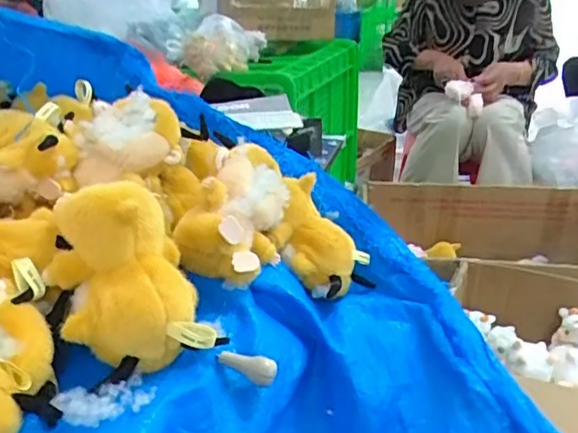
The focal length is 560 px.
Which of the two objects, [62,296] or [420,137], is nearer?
[62,296]

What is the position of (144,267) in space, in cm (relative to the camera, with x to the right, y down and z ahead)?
(-10.7, 3.8, 41.8)

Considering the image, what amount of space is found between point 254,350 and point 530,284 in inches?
29.83

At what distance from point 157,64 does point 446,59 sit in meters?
0.823

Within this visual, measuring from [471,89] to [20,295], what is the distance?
53.56 inches

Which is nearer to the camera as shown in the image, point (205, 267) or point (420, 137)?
point (205, 267)

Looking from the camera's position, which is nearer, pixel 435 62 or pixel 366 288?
pixel 366 288

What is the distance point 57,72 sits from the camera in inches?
27.10

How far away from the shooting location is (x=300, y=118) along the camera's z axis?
80.8 cm

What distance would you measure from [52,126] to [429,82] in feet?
4.282

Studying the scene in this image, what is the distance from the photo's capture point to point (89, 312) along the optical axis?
40.3cm

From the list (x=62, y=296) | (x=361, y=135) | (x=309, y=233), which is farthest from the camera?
(x=361, y=135)

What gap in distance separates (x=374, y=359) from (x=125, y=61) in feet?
1.587

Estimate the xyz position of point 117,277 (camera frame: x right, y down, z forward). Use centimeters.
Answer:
(-12.5, 4.5, 41.0)

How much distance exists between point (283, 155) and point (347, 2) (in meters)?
2.325

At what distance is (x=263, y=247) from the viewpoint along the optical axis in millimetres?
568

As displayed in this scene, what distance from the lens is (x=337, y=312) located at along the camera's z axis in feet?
1.900

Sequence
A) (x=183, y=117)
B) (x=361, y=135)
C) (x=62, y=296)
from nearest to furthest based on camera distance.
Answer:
(x=62, y=296) < (x=183, y=117) < (x=361, y=135)

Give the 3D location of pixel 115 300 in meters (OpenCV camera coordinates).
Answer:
(-0.124, 0.060, 0.402)

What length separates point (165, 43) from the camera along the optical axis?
1.047 meters

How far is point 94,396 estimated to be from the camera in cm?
38.0

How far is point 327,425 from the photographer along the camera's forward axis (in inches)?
21.00

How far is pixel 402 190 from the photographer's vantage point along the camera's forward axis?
1.539m
